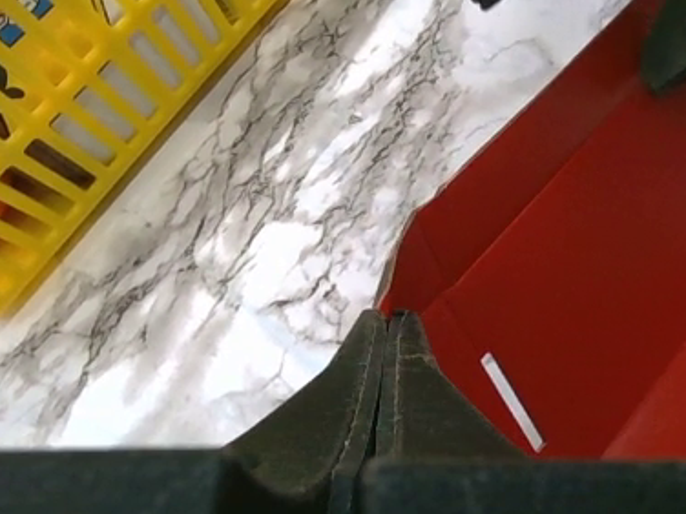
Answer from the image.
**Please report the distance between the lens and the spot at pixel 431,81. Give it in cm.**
Approximately 32.2 cm.

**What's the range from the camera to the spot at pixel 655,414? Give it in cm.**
Approximately 21.8 cm.

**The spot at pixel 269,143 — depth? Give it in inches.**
Approximately 13.3 in.

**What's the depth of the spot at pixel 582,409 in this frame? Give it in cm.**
Approximately 20.0 cm.

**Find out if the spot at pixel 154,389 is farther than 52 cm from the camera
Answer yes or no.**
No.

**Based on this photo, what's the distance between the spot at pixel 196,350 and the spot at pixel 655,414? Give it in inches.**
Approximately 7.2 in.

